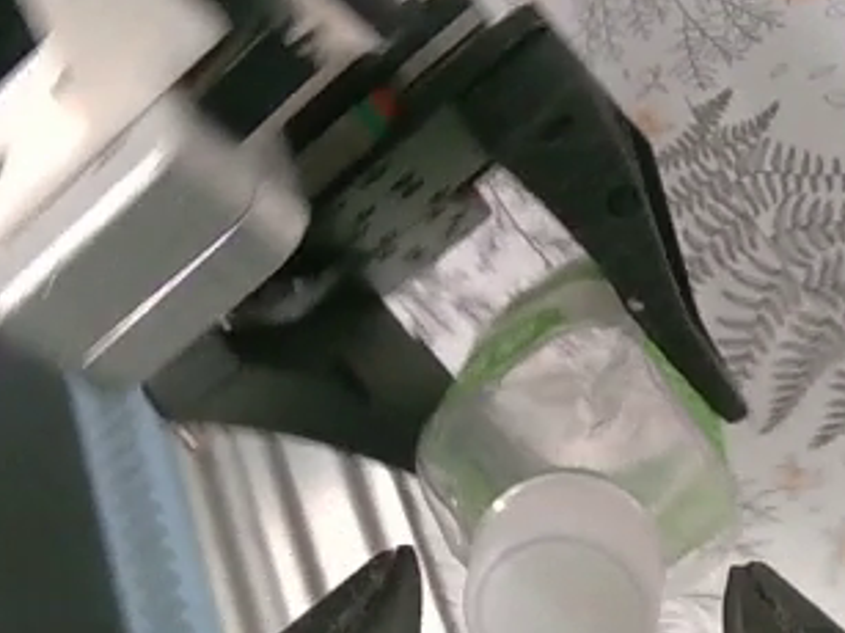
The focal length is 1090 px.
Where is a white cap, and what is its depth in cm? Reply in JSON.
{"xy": [562, 598], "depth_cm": 17.1}
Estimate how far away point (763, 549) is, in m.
0.352
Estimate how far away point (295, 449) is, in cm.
42.3
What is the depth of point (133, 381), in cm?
15.5
